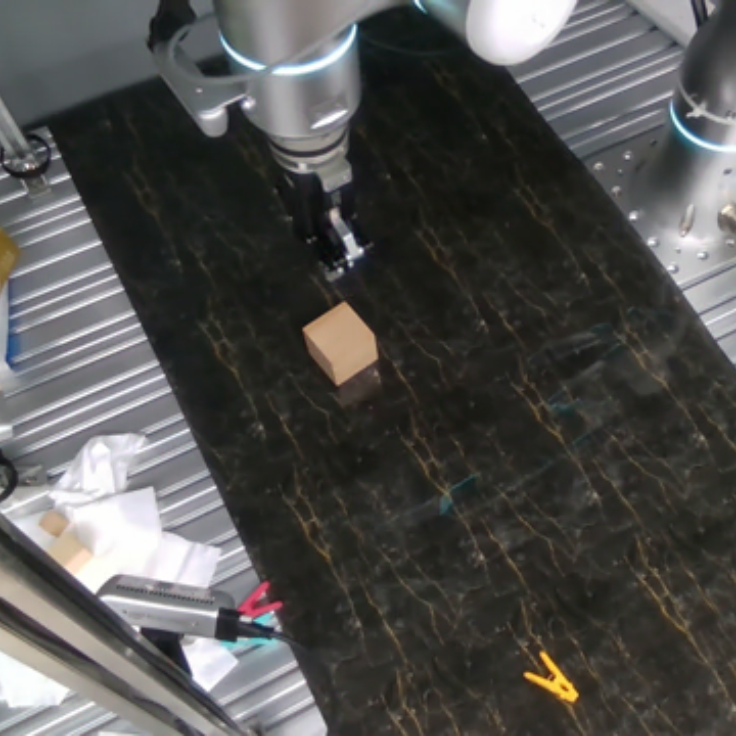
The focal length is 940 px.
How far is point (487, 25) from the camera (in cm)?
62.5
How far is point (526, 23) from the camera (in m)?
0.636
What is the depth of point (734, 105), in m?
1.017
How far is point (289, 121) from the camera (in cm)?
72.7
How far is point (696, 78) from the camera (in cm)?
102.5
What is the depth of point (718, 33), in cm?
96.8
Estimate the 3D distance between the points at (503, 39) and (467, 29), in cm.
2.6
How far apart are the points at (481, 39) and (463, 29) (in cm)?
1.6
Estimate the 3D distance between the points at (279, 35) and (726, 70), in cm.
52.4
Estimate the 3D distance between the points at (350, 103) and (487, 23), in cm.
16.5
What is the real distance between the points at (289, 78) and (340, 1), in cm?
7.1
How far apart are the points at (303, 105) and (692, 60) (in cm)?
49.7
